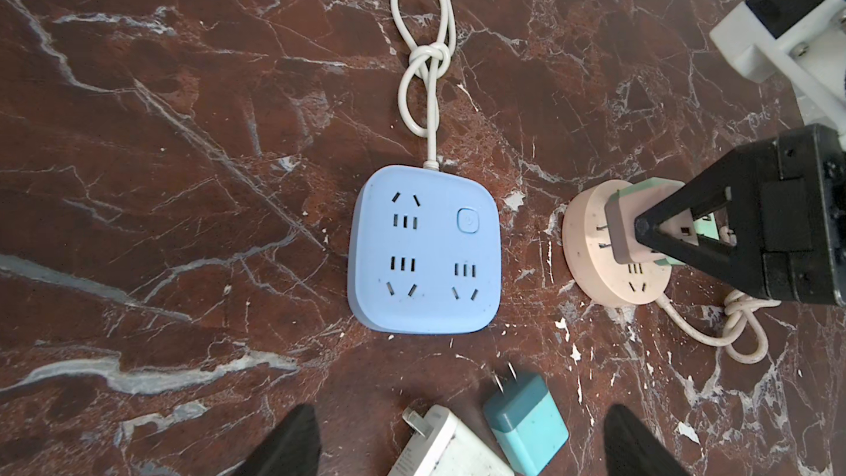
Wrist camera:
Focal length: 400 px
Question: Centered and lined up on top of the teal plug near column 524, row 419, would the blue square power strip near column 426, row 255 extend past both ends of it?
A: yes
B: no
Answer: A

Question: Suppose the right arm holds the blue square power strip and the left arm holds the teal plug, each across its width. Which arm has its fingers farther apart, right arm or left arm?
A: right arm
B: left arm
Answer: A

